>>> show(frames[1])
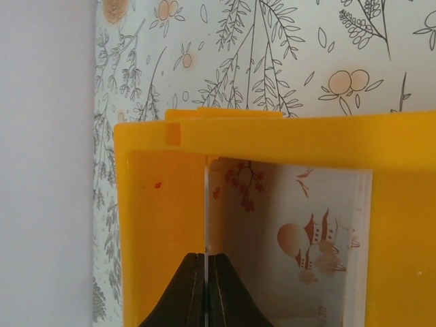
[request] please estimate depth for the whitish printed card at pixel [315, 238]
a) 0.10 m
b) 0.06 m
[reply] a
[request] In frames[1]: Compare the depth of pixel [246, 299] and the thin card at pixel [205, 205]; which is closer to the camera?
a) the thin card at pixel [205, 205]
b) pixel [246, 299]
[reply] b
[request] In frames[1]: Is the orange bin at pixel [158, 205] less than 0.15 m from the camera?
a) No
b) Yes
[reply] b
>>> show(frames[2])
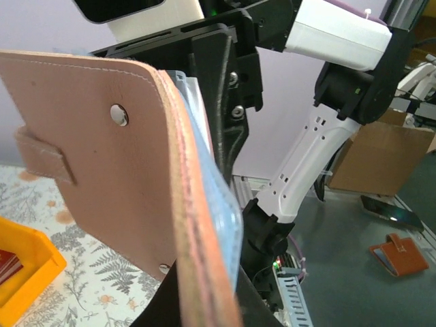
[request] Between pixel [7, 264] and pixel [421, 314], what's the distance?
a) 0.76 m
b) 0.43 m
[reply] a
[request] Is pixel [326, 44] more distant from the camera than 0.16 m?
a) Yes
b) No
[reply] a
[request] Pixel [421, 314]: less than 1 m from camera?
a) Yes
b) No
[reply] a
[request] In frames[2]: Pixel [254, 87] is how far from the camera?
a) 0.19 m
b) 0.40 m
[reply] a
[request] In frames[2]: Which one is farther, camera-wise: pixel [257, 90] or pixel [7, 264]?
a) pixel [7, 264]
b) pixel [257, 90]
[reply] a
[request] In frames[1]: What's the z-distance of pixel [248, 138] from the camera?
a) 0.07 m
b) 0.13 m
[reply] a
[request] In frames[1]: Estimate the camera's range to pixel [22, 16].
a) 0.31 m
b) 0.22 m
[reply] b
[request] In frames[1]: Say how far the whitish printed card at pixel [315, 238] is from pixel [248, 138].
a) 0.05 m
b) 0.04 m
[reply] a
